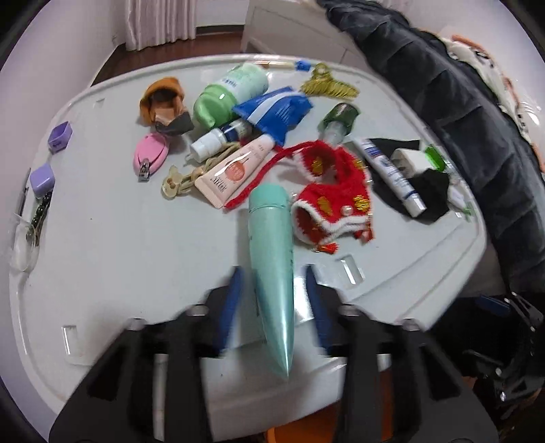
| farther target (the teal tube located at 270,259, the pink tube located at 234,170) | pink tube |
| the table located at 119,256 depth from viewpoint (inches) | 4.7 |
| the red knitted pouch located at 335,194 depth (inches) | 5.9 |
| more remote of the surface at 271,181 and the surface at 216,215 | surface at 271,181 |
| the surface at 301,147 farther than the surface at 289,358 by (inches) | 3.1 |
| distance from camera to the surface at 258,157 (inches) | 6.7 |
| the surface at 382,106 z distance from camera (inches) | 11.9 |
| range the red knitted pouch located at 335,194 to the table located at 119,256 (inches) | 6.6 |
